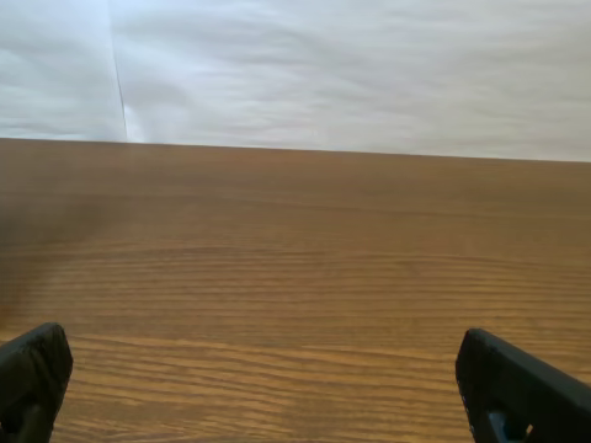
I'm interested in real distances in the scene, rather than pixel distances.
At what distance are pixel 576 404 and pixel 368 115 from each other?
571mm

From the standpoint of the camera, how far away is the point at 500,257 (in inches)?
16.97

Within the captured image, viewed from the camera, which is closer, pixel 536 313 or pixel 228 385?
pixel 228 385

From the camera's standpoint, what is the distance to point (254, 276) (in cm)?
37.6

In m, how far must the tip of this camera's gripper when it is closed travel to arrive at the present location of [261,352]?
0.216

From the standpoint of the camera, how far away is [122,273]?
36.3 cm

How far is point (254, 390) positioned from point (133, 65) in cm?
48.2

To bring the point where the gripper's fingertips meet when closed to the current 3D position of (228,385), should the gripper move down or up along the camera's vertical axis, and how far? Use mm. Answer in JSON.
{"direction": "down", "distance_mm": 83}

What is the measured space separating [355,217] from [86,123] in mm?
435

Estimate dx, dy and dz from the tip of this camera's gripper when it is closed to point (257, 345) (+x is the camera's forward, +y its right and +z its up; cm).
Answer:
(21.1, -2.1, -6.4)

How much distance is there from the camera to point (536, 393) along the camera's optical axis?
0.076 meters

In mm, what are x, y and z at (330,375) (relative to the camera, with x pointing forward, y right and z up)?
(292, 25, -111)

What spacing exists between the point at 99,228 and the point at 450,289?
0.360 metres

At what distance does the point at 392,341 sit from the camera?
0.324 m

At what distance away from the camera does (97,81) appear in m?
0.564

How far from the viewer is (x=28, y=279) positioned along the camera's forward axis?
13.56 inches

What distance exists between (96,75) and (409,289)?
0.510 m

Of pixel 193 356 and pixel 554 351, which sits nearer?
pixel 193 356

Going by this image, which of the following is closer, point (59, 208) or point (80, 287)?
point (80, 287)

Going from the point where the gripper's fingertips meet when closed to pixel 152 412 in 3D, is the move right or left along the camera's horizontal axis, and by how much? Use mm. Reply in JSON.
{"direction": "left", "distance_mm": 85}

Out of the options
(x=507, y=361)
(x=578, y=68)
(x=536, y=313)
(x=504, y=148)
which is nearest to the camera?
(x=507, y=361)

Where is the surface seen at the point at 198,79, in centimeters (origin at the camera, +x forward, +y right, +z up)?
(56.8, -13.9, 20.3)

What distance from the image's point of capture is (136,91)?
0.575 metres

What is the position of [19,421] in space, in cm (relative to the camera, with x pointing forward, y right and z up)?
(8.0, -5.9, -4.3)

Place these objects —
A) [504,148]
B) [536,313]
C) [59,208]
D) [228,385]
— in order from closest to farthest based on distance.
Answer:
[228,385], [536,313], [59,208], [504,148]

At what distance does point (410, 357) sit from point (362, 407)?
61 millimetres

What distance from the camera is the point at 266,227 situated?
0.447 m
